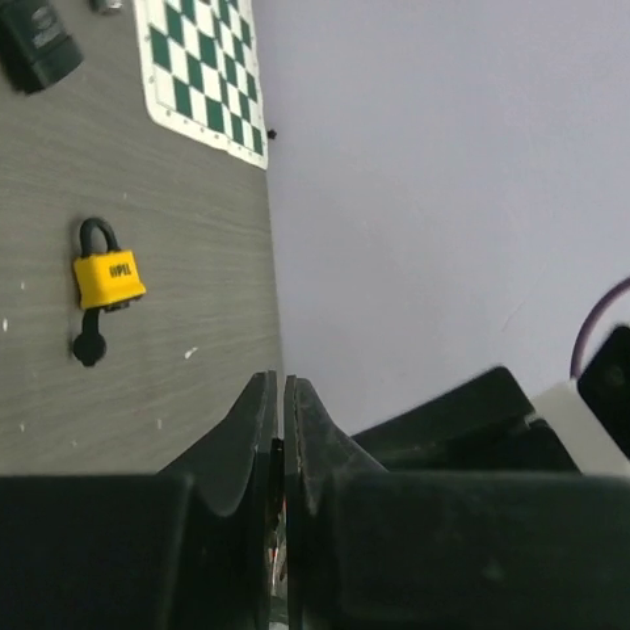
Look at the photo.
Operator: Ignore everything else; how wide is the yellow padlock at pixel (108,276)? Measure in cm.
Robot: 4.3 cm
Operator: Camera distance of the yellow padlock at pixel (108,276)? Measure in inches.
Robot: 15.6 in
